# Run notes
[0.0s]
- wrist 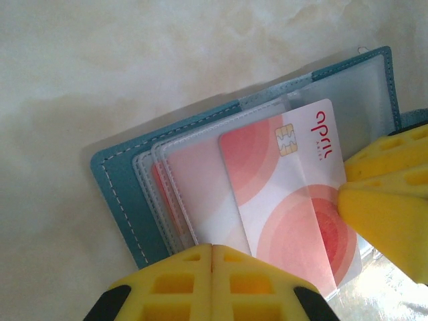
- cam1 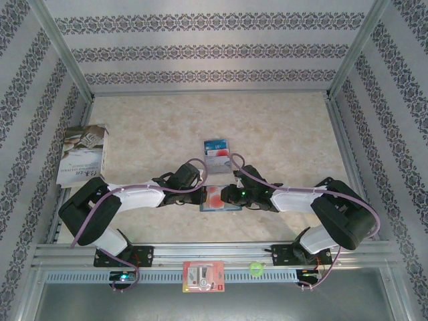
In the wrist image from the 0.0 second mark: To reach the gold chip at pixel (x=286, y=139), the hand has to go right.
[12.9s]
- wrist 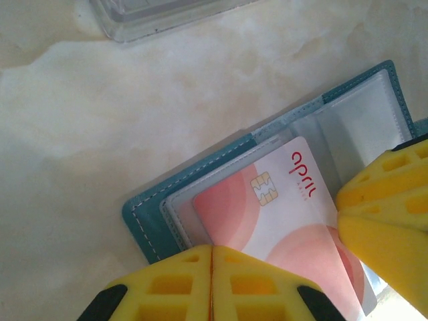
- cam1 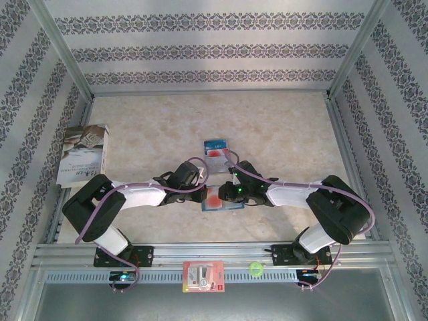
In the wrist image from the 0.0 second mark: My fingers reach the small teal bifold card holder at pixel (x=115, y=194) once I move 3.2 centimetres to the left, 2.5 centimetres up and 0.4 centimetres forward.
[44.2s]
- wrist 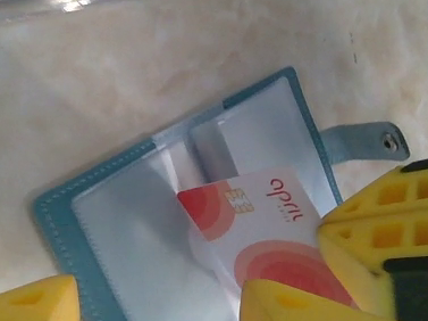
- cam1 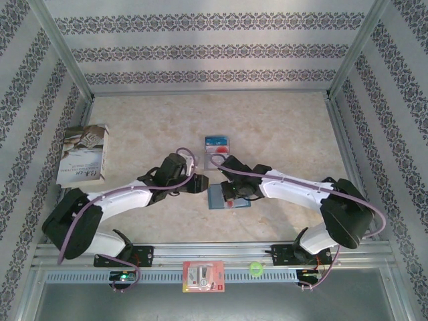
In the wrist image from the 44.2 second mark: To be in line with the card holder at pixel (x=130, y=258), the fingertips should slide 1.1 centimetres to the left.
